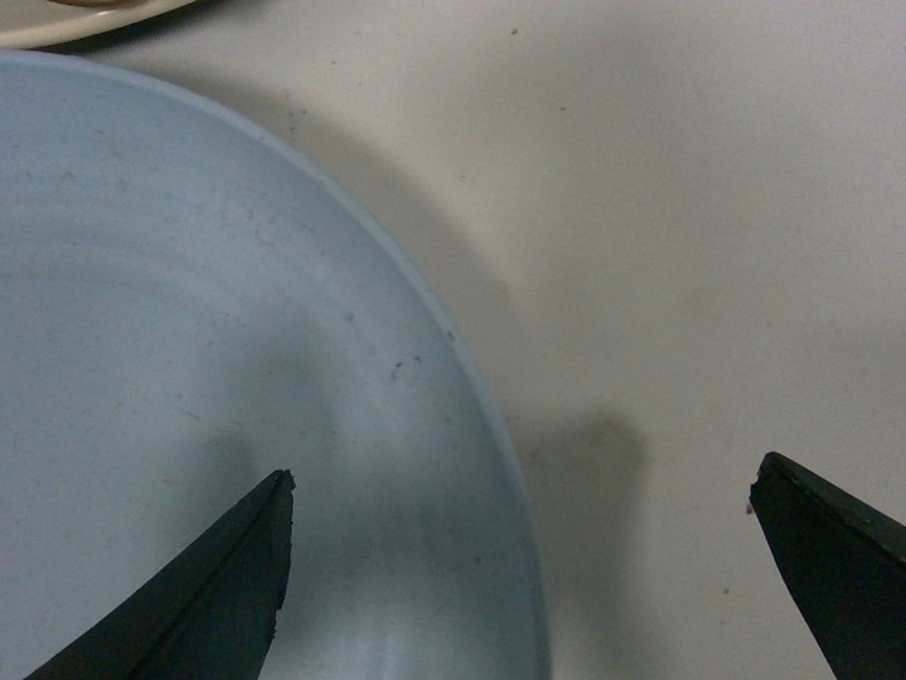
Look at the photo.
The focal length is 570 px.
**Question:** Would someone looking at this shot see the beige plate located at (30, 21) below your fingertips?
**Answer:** no

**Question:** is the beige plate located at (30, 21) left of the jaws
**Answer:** yes

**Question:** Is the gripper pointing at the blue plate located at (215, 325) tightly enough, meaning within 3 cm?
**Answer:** no

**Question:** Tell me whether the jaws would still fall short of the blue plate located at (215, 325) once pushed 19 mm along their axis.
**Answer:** yes

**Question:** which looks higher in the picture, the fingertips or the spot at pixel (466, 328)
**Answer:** the spot at pixel (466, 328)

